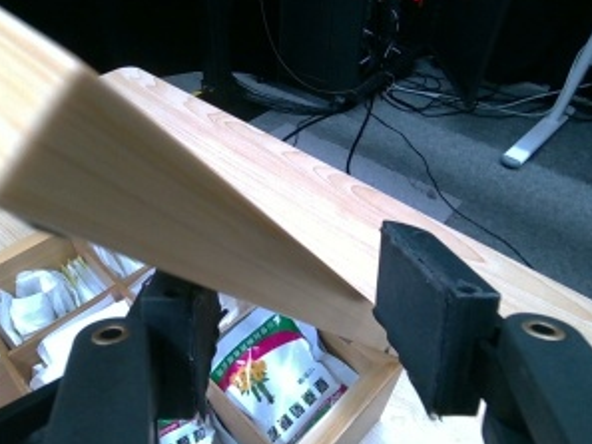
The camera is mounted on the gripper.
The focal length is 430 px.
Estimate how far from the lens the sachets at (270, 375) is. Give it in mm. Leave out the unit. 236
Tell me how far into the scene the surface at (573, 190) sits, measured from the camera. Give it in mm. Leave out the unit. 1496
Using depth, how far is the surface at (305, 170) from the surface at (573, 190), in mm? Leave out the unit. 1373
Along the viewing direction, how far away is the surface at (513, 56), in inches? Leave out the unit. 75.0
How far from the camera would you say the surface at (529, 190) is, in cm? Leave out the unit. 148.9
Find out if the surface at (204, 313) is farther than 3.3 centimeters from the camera yes
